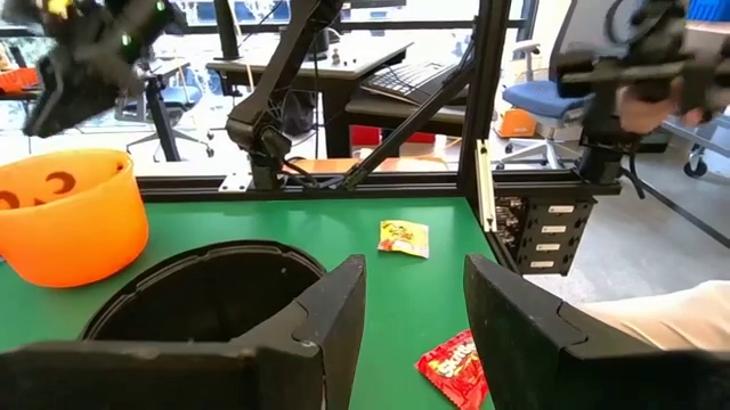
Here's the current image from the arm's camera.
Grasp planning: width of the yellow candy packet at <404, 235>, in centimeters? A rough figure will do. About 7 cm
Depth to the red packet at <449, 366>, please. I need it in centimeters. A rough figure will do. About 36 cm
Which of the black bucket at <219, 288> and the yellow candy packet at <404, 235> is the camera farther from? The yellow candy packet
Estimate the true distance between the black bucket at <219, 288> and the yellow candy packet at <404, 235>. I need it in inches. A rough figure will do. About 11 in
